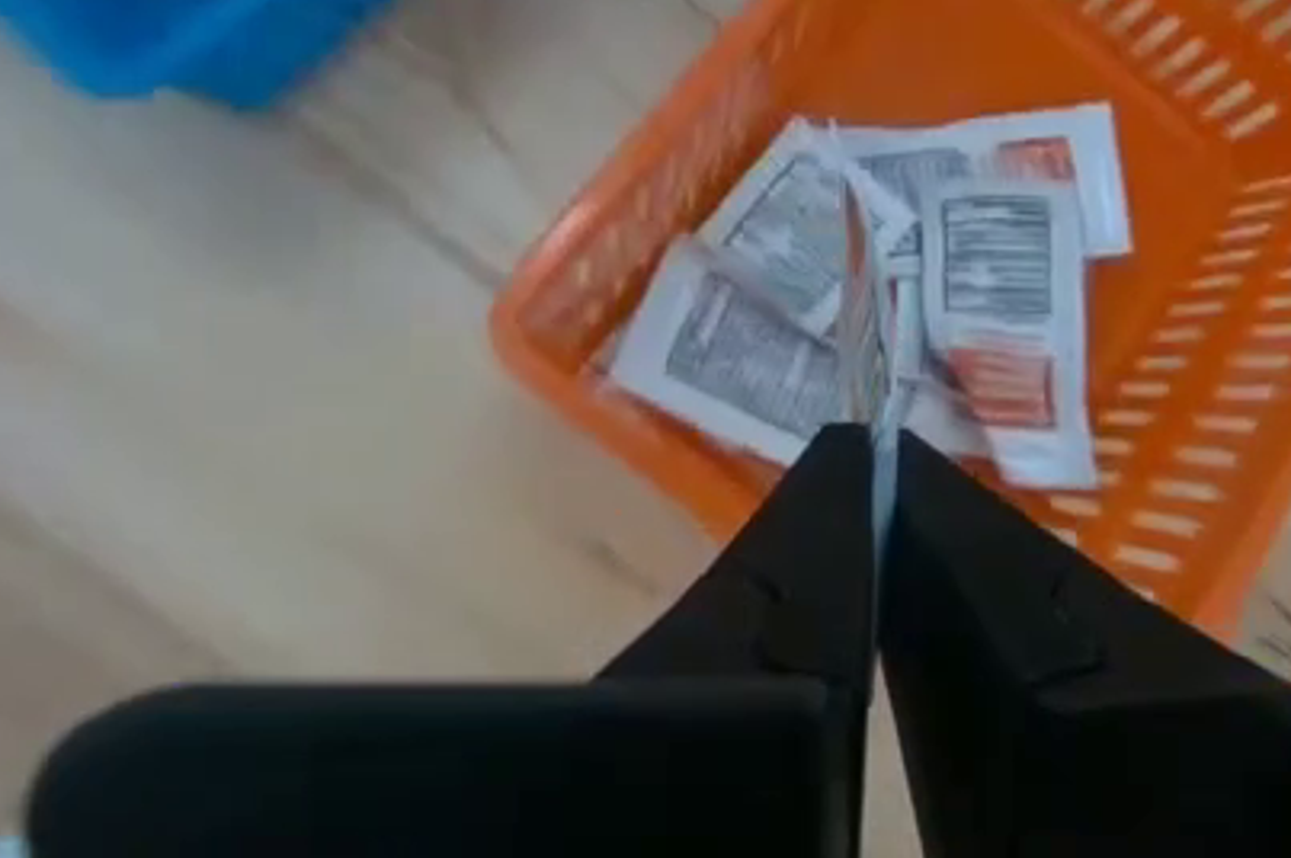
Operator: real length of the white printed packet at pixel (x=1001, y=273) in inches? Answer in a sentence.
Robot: The actual length of the white printed packet at pixel (x=1001, y=273) is close to 2.4 inches.
